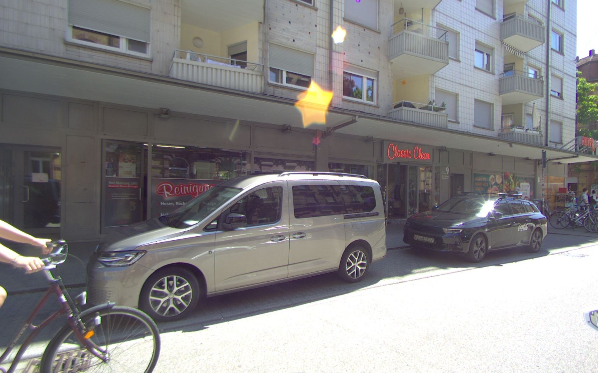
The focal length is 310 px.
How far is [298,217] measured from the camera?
4.54m

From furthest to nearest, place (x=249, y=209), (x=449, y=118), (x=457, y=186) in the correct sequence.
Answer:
(x=457, y=186) → (x=449, y=118) → (x=249, y=209)

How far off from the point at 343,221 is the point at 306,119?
5.35 m

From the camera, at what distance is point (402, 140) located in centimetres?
1308

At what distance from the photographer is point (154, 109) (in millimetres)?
8292

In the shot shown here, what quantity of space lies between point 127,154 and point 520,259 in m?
13.9

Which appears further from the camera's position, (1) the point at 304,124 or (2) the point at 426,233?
(1) the point at 304,124

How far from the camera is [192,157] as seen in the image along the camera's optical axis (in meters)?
15.0

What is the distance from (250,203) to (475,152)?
1542 centimetres

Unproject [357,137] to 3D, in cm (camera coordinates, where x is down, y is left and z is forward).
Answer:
(-192, -216, 1187)

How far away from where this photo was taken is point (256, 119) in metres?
9.76

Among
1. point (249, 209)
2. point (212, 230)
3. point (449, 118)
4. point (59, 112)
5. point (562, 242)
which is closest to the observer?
point (212, 230)

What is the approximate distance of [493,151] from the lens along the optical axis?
16.6 m

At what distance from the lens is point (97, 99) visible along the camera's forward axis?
765cm

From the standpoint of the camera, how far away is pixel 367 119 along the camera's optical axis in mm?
9997

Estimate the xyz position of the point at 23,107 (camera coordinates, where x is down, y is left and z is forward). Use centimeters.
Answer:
(-177, 630, 695)

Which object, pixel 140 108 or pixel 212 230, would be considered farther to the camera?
pixel 140 108

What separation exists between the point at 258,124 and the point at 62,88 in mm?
4946

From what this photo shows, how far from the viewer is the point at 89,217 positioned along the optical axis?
7583 mm

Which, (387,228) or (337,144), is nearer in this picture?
(387,228)

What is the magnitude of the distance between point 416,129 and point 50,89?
11.0m

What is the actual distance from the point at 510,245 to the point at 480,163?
28.2ft

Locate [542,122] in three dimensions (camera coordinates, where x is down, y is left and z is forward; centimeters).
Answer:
(-390, -1471, 1871)
